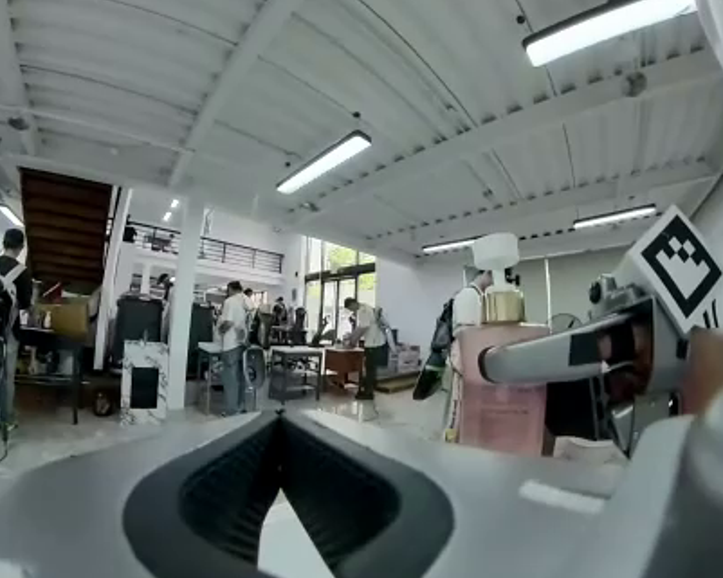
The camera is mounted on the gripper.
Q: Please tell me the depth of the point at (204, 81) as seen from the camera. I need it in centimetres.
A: 151.1
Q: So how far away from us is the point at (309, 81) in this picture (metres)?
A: 1.717
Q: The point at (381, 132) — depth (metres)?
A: 2.390
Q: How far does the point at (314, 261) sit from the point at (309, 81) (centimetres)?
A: 408.7
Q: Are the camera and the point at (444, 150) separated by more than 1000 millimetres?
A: Yes.
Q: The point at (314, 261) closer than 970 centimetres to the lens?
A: Yes.
